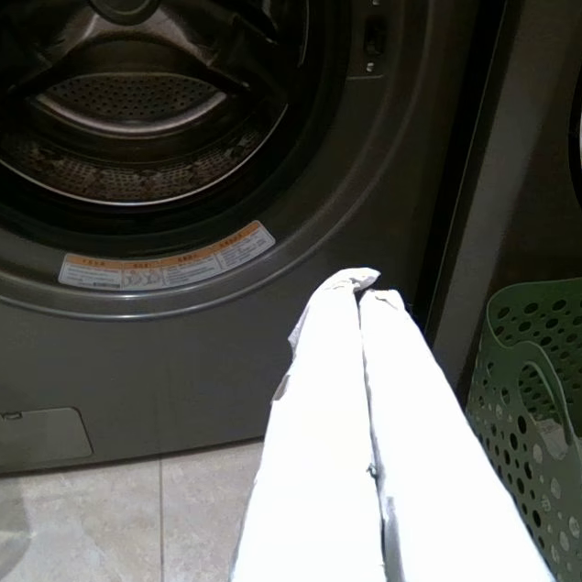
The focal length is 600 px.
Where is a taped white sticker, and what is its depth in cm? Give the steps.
Pixel: (87, 271)
Endpoints: (60, 281), (274, 243)
Size in pixels = sqrt((274 - 60)^2 + (281 - 243)^2) = 217 px
Physical size: about 24.1 cm
Distance = focal length * physical size / size in pixels = 600 * 24.1 / 217 = 66.6 cm
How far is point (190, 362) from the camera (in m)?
0.745
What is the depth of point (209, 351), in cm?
74.0
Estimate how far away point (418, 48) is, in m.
0.559
